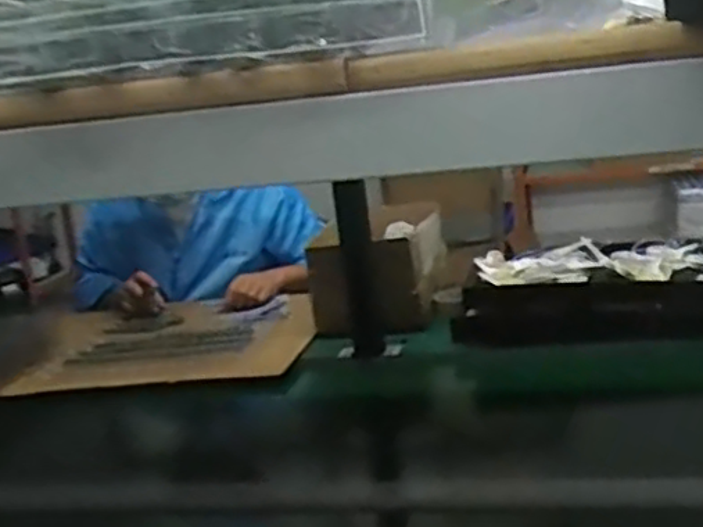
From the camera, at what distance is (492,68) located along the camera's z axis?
0.375 meters

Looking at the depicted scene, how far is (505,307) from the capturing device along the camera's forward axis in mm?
1348

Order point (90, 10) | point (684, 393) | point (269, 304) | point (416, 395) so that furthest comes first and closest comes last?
point (269, 304) > point (416, 395) > point (684, 393) > point (90, 10)

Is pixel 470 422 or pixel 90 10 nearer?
pixel 90 10

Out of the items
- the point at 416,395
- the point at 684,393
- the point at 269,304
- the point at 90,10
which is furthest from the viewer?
the point at 269,304

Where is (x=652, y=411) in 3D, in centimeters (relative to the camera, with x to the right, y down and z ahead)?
(46.2, 22.7, 128.6)

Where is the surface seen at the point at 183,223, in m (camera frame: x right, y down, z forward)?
(-0.334, -0.080, 1.721)

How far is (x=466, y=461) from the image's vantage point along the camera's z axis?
143.3cm

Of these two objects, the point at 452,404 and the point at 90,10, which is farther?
the point at 452,404

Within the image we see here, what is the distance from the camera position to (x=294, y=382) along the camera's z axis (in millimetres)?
1325

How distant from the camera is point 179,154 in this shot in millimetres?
480

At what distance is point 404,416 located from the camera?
4.679 ft

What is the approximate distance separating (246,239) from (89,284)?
1.040ft

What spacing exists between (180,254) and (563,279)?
2.615ft

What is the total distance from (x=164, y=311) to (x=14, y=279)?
0.875 feet

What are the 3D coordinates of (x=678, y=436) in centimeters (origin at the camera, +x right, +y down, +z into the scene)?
(49.1, 25.9, 125.4)

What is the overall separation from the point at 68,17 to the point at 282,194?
1.390m

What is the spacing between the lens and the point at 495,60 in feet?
1.221

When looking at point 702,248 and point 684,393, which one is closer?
point 684,393

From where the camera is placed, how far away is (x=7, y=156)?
443 millimetres

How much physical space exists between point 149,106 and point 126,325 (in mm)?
1165

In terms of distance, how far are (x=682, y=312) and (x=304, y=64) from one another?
103.2 centimetres

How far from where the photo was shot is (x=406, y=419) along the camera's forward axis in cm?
142.6
